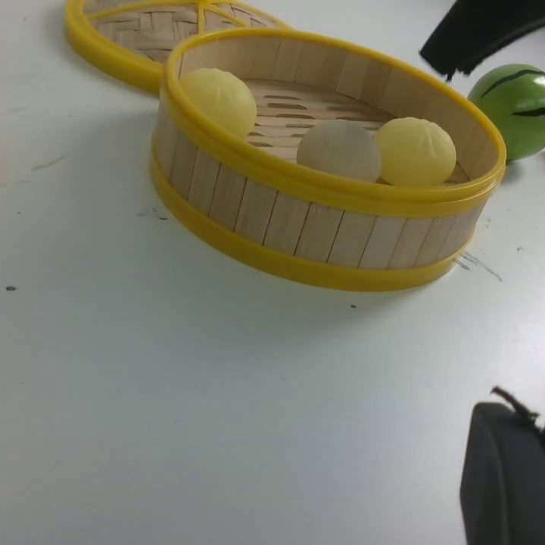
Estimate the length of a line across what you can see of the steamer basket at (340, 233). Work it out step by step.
Real size ≈ 19.6 cm
Edge pixels: (159, 110), (480, 213)
Apparent size = √((480 − 159)² + (213 − 110)²) = 337 px
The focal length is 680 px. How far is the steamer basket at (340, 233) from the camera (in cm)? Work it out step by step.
Depth = focal length × real size ÷ apparent size = 680 × 19.6 ÷ 337 = 39.5 cm
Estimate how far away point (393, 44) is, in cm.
77.6
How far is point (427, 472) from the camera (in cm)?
30.3
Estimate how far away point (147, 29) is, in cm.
54.9
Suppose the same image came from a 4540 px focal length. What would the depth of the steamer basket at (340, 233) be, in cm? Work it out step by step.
Depth = focal length × real size ÷ apparent size = 4540 × 19.6 ÷ 337 = 264.0 cm
